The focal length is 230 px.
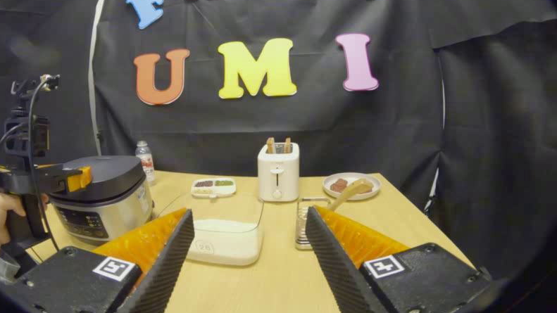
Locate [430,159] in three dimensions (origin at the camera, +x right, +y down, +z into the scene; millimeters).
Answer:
(789, 51, 975)

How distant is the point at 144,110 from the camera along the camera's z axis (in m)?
0.988

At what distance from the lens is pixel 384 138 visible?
98.2cm

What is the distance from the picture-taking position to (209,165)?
3.461ft

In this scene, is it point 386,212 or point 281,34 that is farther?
point 281,34

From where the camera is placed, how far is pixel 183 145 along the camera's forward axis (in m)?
1.031

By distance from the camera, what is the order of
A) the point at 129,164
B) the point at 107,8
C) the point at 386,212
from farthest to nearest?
the point at 107,8, the point at 386,212, the point at 129,164

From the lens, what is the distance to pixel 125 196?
0.383m

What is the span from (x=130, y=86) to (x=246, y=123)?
68.0cm

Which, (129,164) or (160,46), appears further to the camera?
(160,46)

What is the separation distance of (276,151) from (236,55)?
57.6cm

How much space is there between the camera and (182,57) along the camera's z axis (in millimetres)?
930

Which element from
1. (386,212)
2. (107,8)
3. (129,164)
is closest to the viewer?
(129,164)

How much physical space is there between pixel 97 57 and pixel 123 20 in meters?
0.299

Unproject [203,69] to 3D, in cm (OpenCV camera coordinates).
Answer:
(-35.2, -46.6, 95.0)

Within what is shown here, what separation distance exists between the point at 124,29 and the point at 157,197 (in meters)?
1.093

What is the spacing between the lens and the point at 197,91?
0.975 m

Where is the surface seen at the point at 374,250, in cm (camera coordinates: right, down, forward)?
(5.1, 5.7, 10.1)

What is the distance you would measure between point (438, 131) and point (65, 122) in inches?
72.89

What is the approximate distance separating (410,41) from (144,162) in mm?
1347

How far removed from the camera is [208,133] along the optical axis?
40.13 inches

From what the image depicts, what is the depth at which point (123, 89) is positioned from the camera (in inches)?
37.42
